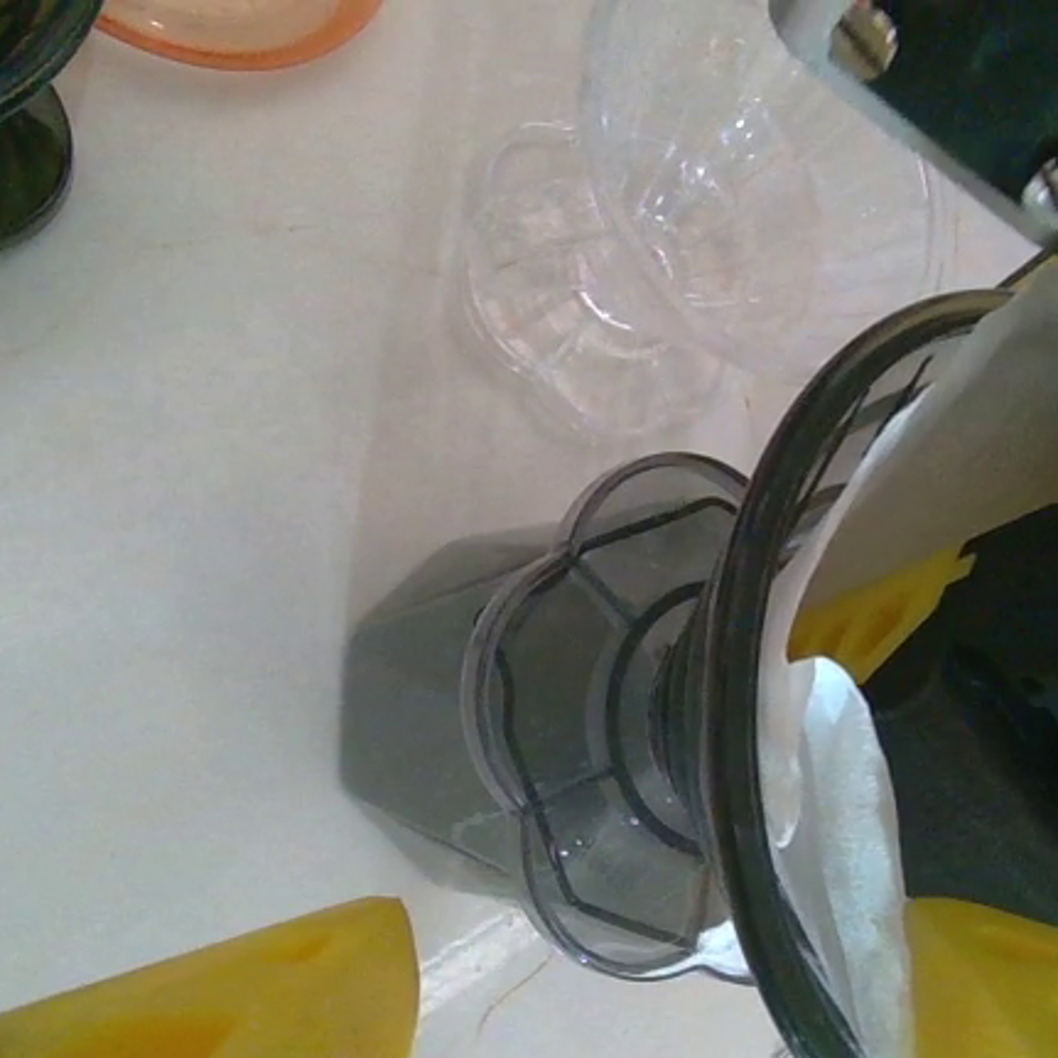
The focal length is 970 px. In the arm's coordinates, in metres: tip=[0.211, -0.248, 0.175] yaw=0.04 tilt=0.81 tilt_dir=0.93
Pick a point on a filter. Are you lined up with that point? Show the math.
Filter: pixel (1034, 406)
Spot straight below the gripper: (658, 947)
Error right in the picture ≈ 0.036 m
Error up in the picture ≈ 0.055 m
Picture right, in the arm's axes = (cos(yaw), sin(yaw)) = (cos(0.04), sin(0.04)) = (0.999, 0.040)
Picture up, in the arm's axes = (-sin(yaw), cos(yaw)) = (-0.040, 0.999)
Move = error right * picture right + error up * picture up = 0.036 * (0.999, 0.040) + 0.055 * (-0.040, 0.999) = (0.034, 0.056) m
New position = tip + move = (0.211, -0.248) + (0.034, 0.056) = (0.245, -0.192) m
Length of the move = sqrt(0.034^2 + 0.056^2) = 0.066 m
Lined up (within 0.02 m)? 0.066 >= 0.02, so no
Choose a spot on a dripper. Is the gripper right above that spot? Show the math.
Dripper: pixel (749, 664)
Spot straight below the gripper: (658, 947)
Error right in the picture ≈ 0.001 m
Error up in the picture ≈ 0.027 m
Picture right, in the arm's axes = (cos(yaw), sin(yaw)) = (cos(0.04), sin(0.04)) = (0.999, 0.040)
Picture up, in the arm's axes = (-sin(yaw), cos(yaw)) = (-0.040, 0.999)
Move = error right * picture right + error up * picture up = 0.001 * (0.999, 0.040) + 0.027 * (-0.040, 0.999) = (0.000, 0.027) m
New position = tip + move = (0.211, -0.248) + (0.000, 0.027) = (0.211, -0.221) m
Length of the move = sqrt(0.000^2 + 0.027^2) = 0.027 m
Lined up (within 0.02 m)? 0.027 >= 0.02, so no
